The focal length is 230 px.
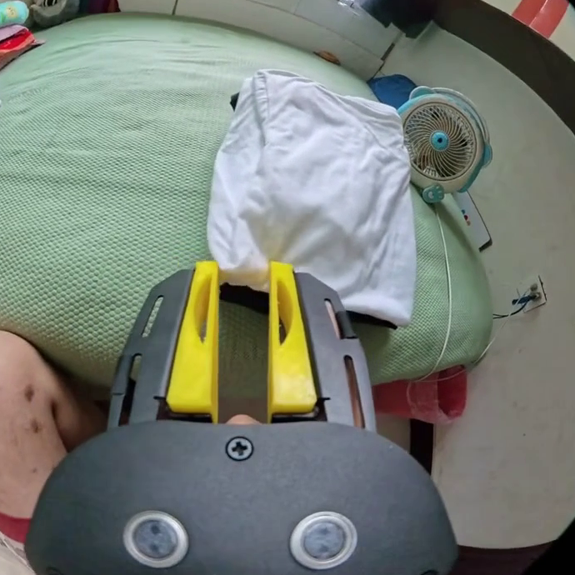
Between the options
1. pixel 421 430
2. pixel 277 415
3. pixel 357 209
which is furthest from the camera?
pixel 421 430

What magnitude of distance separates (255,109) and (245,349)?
271 millimetres

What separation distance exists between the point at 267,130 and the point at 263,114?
0.032 meters

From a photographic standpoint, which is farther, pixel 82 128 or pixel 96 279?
pixel 82 128

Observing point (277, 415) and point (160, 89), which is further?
point (160, 89)

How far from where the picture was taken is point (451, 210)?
0.623m

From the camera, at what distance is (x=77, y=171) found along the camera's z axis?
203 millimetres

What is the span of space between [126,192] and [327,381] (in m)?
0.306

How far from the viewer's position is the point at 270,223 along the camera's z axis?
0.560 ft

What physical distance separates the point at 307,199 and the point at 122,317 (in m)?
0.210

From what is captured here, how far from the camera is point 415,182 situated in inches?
21.43

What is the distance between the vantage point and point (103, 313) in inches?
7.32

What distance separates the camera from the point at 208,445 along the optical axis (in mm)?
45

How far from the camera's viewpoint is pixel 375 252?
24.4 centimetres

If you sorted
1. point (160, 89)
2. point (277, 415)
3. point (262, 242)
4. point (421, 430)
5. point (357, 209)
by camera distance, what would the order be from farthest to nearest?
point (421, 430)
point (160, 89)
point (357, 209)
point (262, 242)
point (277, 415)

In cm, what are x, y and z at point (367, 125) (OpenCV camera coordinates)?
(12.7, -23.3, 28.7)

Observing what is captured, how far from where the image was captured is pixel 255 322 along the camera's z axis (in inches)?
9.73

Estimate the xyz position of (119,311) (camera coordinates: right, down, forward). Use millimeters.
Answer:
(-167, 27, 194)

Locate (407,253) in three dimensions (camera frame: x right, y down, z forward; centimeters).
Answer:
(15.4, -4.0, 27.8)

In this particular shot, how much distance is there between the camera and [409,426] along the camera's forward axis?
2.965 ft

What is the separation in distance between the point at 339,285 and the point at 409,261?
133 mm

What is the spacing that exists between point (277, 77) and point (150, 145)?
20.8cm

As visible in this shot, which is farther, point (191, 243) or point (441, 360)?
point (441, 360)
